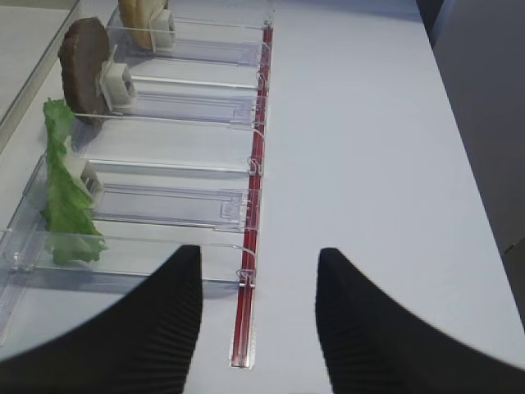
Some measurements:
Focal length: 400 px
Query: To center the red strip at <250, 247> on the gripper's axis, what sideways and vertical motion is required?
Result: Go 1.0 cm left and 9.5 cm down.
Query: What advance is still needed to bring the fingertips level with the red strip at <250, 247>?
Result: 17.2 cm ahead.
